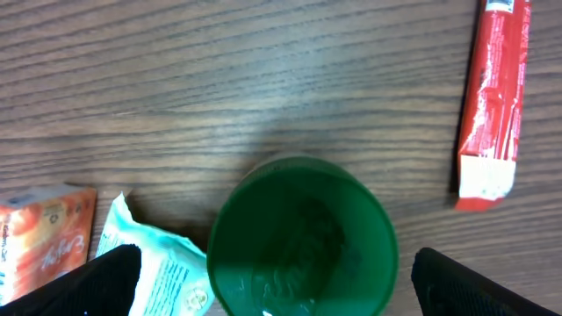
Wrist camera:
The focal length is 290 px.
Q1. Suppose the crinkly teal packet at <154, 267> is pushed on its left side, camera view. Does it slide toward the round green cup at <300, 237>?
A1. yes

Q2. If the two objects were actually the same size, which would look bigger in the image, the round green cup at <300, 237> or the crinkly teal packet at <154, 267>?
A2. the round green cup

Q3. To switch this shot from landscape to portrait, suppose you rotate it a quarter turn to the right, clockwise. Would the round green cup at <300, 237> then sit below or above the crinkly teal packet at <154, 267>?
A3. below

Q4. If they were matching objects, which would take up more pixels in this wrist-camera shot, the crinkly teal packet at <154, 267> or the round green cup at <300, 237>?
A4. the round green cup

